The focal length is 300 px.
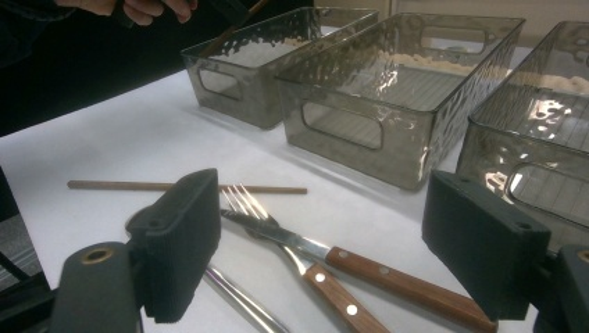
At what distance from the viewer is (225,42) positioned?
44.3 cm

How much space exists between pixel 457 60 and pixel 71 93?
71.8 centimetres

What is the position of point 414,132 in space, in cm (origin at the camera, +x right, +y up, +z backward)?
(8.6, 2.4, -21.6)

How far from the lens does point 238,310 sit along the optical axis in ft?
0.625

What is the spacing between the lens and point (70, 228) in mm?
268

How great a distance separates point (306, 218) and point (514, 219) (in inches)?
7.18

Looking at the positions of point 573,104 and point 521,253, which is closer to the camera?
point 521,253

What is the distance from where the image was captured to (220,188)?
0.944 feet

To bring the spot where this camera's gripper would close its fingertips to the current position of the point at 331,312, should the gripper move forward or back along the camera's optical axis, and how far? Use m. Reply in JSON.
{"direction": "forward", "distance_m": 0.070}

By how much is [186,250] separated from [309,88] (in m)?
0.213

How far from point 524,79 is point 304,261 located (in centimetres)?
25.9

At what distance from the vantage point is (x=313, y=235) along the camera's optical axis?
231 mm

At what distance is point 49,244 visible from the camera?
0.836 feet

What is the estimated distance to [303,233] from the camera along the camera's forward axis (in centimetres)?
23.3

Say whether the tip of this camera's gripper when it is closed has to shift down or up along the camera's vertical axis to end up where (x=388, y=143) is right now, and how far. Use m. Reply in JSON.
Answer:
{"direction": "up", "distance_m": 0.025}

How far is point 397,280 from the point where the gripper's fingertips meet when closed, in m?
0.107

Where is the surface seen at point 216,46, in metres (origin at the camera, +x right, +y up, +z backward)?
(-0.110, 0.169, -0.424)

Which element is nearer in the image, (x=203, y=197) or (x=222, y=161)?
(x=203, y=197)

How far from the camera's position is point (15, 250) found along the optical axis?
1.084m

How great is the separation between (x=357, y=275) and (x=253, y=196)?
0.121m

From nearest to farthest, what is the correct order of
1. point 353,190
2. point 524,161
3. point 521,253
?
point 521,253 < point 524,161 < point 353,190

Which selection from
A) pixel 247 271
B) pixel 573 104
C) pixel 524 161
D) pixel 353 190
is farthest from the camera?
pixel 573 104

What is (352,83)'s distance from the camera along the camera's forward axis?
0.404 m

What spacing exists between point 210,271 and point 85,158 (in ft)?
0.824

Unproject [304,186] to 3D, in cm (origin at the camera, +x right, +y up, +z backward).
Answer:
(1.0, -1.8, -27.4)

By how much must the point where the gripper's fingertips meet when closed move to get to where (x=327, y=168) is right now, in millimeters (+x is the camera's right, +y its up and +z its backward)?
(23, 5, -179)

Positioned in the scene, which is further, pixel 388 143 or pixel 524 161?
pixel 388 143
